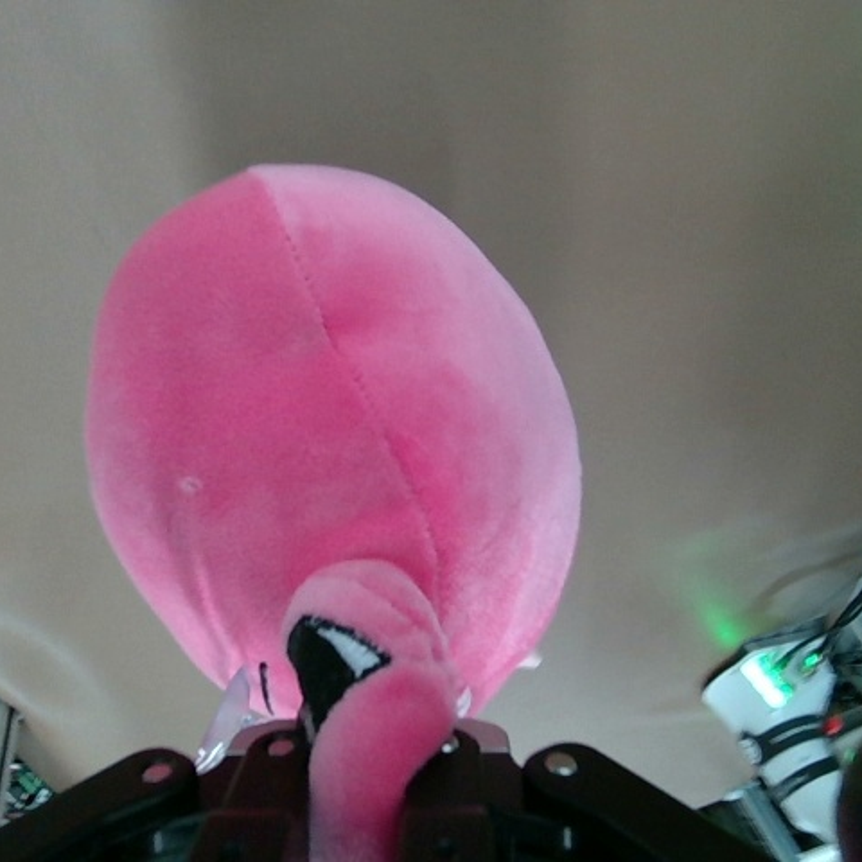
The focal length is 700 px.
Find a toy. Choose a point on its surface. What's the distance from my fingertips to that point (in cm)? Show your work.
Where the fingertips would meet: at (378, 687), depth ≈ 16.4 cm
Toy: at (331, 431), depth ≈ 16.0 cm
Forward = object depth − fingertip depth = 16.0 − 16.4 = -0.4 cm
Right of the fingertips ≈ -1.1 cm
Down from the fingertips ≈ -6.0 cm
Total distance = √(forward² + right² + down²) = √((-0.4)² + (-1.1)² + (-6.0)²) = 6.1 cm
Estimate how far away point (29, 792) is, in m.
0.813
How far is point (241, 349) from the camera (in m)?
0.169
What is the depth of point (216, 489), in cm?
16.3
